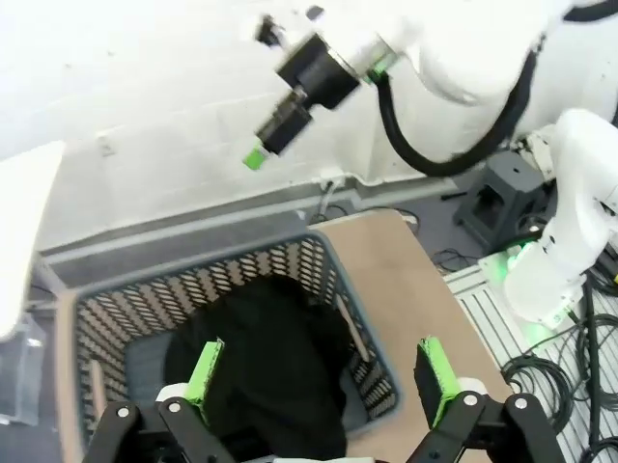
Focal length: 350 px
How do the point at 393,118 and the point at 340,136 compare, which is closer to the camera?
point at 393,118

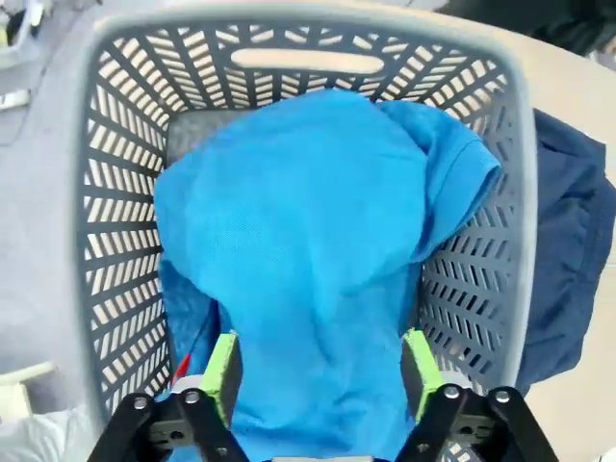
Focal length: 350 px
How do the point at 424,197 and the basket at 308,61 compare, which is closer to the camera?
basket at 308,61

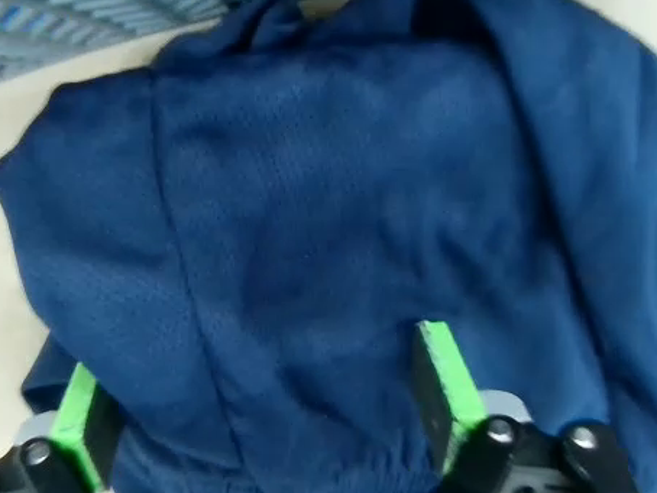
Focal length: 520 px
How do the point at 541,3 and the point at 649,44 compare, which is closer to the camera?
point at 541,3

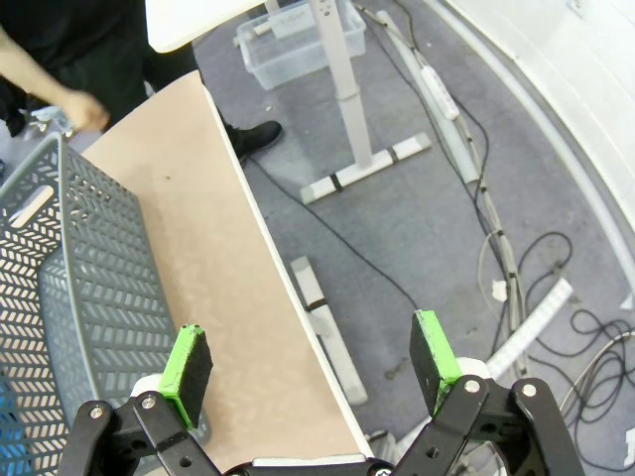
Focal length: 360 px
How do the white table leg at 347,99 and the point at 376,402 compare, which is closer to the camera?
white table leg at 347,99

